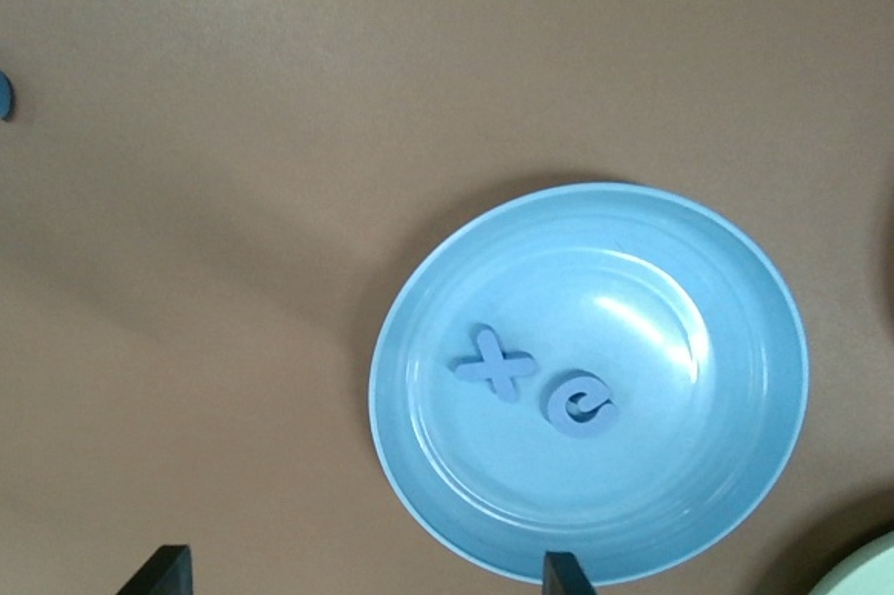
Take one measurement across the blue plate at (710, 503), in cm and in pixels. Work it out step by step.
Physical size ~ 19.5 cm
Edges: (370, 384), (808, 384)
Size in the image = 808 - 370 = 438 px
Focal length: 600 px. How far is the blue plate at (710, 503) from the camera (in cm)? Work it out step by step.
Distance = focal length * physical size / size in the image = 600 * 19.5 / 438 = 26.7 cm
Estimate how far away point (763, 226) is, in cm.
26.9
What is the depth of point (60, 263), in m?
0.298
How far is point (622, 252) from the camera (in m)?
0.269
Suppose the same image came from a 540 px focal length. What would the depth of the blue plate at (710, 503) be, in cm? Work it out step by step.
Distance = focal length * physical size / size in the image = 540 * 19.5 / 438 = 24.0 cm
